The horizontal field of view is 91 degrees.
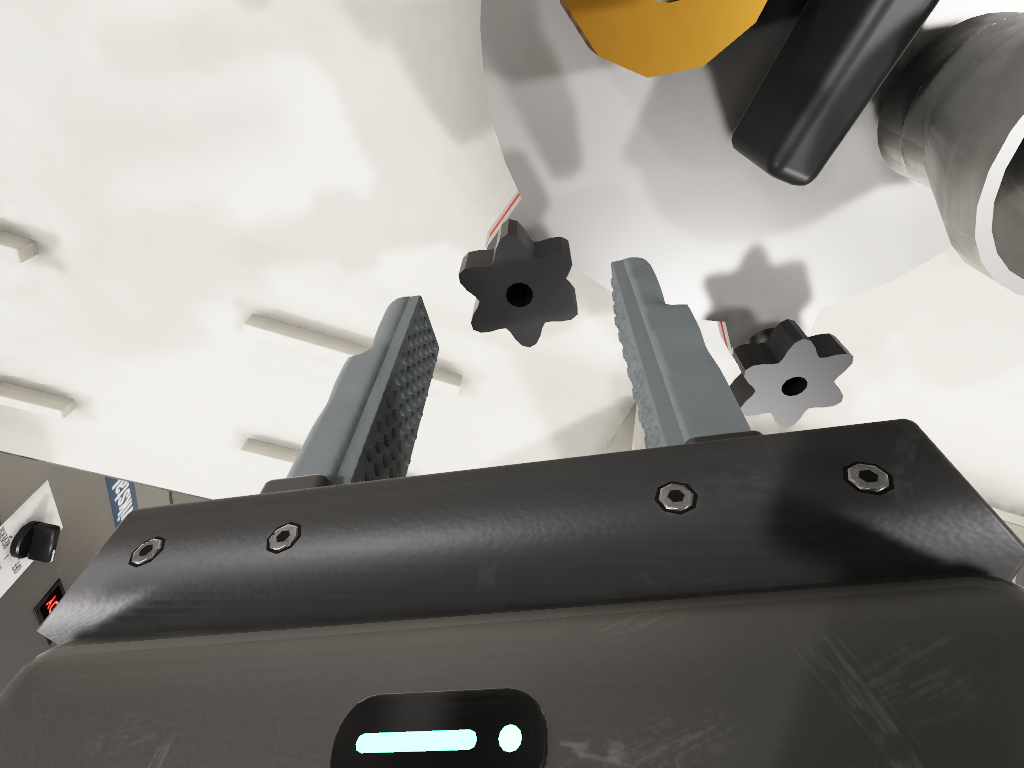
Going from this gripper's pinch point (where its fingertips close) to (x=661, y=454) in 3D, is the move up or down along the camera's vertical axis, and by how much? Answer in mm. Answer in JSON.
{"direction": "down", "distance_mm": 32}

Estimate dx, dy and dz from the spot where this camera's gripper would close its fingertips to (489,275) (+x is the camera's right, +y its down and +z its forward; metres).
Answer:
(-0.009, -0.010, 0.004)

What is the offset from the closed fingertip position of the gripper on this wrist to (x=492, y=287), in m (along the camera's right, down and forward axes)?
(-0.008, -0.007, 0.006)

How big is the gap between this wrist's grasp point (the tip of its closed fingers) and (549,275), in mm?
14

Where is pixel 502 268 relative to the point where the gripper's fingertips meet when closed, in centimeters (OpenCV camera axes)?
(-0.5, -1.2, 0.2)

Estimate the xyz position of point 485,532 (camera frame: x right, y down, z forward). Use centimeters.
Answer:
(-0.3, 1.8, 6.0)

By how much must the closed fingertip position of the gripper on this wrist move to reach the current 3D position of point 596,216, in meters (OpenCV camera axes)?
(0.026, -0.033, 0.016)

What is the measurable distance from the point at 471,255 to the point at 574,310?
0.037 metres

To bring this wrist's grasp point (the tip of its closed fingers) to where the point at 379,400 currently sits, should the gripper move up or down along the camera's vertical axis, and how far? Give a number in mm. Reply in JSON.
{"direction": "down", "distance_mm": 27}

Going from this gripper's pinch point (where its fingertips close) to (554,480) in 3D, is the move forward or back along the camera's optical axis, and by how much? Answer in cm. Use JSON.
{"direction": "back", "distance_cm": 8.6}

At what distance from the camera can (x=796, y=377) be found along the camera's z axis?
0.183 metres

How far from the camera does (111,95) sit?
0.212 meters

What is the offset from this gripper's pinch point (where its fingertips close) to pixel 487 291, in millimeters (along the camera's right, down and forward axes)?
(-10, -6, 7)

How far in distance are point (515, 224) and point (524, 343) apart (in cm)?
3.9

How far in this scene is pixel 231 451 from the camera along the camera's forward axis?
0.341 metres

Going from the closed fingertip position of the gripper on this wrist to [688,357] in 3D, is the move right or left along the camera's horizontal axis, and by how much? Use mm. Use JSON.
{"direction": "right", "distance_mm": 33}

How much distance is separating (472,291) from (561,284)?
28mm

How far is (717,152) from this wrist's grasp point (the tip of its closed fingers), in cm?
7.8

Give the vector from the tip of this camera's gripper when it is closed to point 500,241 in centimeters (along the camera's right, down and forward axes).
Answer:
(-0.6, -1.9, -0.3)

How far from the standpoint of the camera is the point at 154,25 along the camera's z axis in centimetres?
19.6
